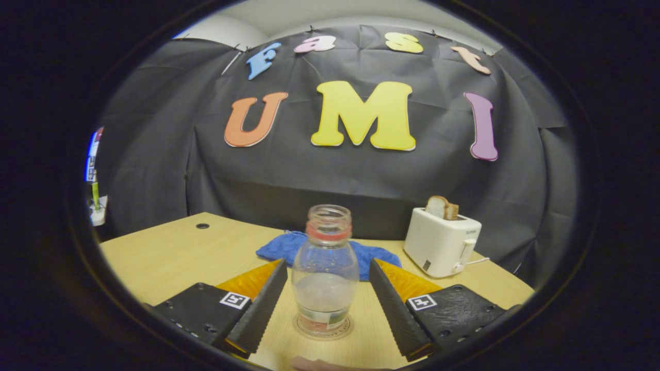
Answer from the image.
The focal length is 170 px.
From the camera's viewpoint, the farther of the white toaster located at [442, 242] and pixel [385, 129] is pixel [385, 129].
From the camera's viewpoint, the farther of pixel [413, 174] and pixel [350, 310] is pixel [413, 174].
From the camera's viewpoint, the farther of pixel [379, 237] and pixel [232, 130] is pixel [232, 130].
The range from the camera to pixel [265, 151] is 62.5 centimetres.
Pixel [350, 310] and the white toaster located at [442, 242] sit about 26.0 centimetres from each other.
